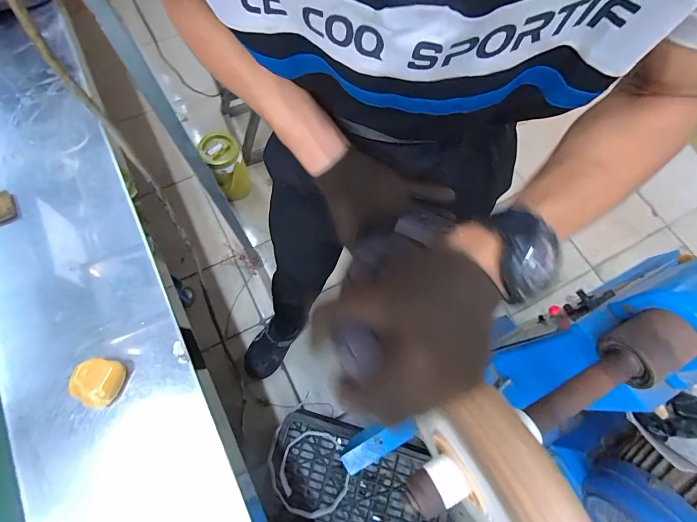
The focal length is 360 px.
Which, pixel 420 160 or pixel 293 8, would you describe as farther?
pixel 420 160

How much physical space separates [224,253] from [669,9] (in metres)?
1.30

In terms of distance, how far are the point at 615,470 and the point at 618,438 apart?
98mm

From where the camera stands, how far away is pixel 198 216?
1384mm

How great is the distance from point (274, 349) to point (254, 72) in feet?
3.07

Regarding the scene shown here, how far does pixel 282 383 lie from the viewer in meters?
1.17

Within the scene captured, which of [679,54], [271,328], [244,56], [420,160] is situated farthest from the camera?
[271,328]

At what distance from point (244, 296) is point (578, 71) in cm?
119.7

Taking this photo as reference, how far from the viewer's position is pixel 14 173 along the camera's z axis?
0.58 metres

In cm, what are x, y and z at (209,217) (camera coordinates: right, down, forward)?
(-54.1, -17.1, 139.1)

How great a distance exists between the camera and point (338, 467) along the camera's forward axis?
929 millimetres

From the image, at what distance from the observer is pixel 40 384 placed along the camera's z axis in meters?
0.46

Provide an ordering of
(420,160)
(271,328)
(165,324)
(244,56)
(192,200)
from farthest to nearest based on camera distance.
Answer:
(192,200), (271,328), (165,324), (420,160), (244,56)

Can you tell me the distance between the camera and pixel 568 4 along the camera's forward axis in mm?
204

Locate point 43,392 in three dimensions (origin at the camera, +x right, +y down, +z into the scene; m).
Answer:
(-0.389, 0.168, 0.457)

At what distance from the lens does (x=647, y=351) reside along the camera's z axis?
438 mm

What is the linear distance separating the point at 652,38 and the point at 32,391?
0.69 metres

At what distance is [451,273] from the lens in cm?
22.3

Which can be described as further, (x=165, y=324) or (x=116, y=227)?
(x=116, y=227)

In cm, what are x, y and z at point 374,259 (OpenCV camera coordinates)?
(2.2, -0.1, 30.4)

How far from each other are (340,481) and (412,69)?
963 mm

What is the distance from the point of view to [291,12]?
251 mm

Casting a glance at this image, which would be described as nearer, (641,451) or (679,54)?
(679,54)
